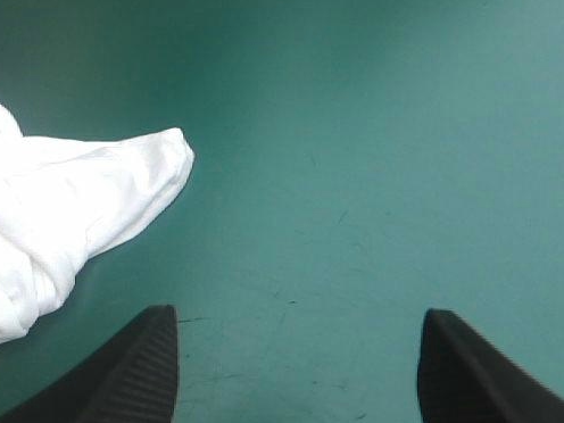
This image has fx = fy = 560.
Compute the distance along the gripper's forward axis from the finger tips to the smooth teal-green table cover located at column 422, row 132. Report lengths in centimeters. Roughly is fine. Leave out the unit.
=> 37
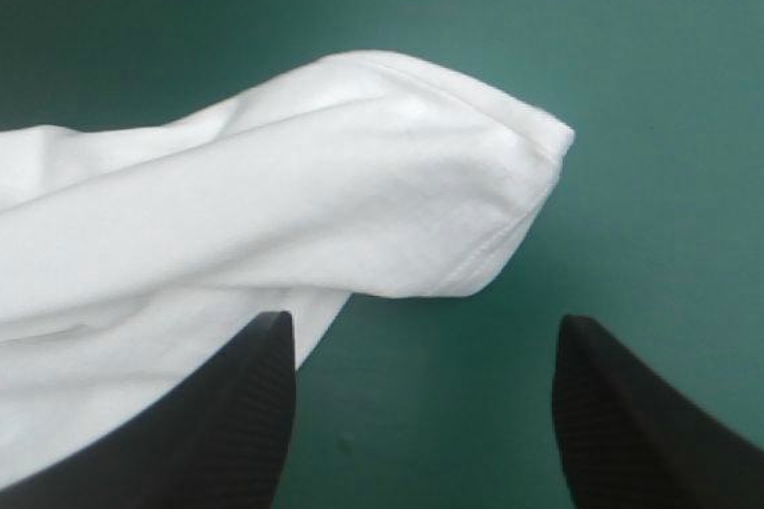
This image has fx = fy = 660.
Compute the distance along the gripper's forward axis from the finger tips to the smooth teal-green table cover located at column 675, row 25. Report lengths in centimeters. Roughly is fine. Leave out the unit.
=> 13
